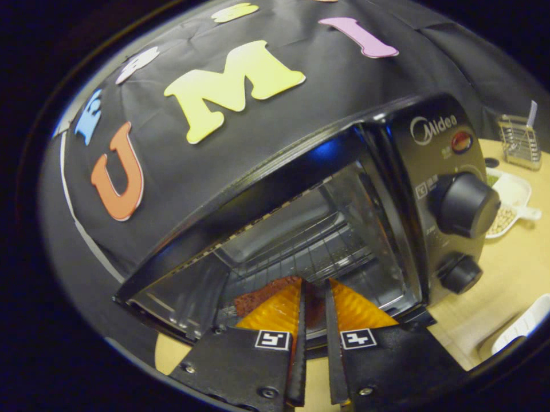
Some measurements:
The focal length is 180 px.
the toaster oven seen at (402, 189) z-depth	55 millimetres.
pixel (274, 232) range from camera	310 millimetres.
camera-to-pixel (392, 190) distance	58 millimetres.
